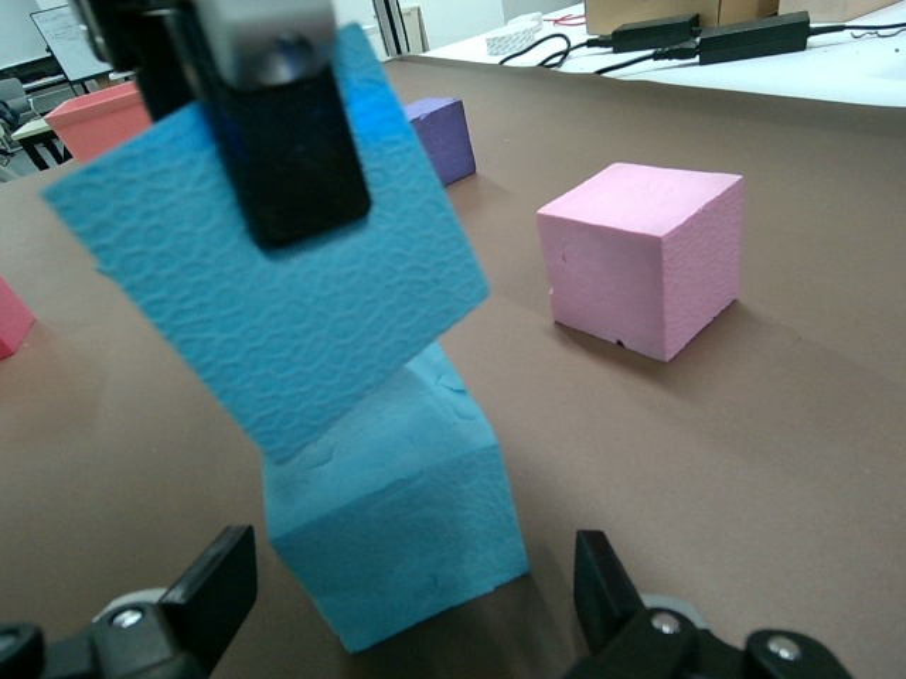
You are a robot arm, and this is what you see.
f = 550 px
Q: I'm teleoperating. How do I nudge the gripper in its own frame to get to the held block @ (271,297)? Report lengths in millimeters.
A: left by 27 mm, up by 74 mm, back by 46 mm
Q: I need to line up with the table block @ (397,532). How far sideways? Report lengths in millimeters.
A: left by 5 mm
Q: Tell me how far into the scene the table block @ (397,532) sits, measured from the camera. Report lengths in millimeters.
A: 147 mm
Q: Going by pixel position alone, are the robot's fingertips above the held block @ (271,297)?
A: no
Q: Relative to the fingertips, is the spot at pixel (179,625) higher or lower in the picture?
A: lower
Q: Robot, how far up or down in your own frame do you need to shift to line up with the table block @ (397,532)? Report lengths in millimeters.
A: up by 10 mm
